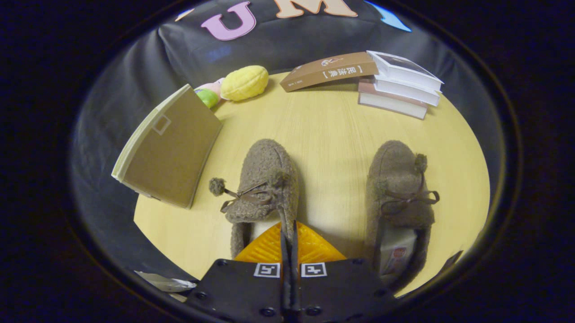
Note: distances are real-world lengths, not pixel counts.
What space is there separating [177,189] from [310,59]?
0.75 metres

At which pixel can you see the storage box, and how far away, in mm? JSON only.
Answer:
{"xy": [168, 148], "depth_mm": 206}

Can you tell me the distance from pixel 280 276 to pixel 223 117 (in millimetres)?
474

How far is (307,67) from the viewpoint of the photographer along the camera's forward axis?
0.35 m

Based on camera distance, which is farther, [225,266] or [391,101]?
[391,101]

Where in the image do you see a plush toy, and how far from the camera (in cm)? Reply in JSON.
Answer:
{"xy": [244, 82], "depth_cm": 34.2}

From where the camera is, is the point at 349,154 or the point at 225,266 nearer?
the point at 225,266

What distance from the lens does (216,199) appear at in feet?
0.83

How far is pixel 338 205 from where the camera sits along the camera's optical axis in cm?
20.2

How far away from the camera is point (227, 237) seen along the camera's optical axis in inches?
8.10

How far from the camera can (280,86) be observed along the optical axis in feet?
1.35

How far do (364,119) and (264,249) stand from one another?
29.8cm

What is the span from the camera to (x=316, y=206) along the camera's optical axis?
21.0 centimetres

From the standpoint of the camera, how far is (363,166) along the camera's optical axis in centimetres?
22.0

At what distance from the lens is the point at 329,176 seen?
9.00 inches

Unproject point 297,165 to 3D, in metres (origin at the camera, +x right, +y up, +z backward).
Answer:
(0.011, 0.003, -0.254)

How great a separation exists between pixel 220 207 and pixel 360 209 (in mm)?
237

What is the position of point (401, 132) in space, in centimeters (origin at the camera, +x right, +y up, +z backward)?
(21.6, 7.9, -22.2)

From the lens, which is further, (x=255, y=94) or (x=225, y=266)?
(x=255, y=94)
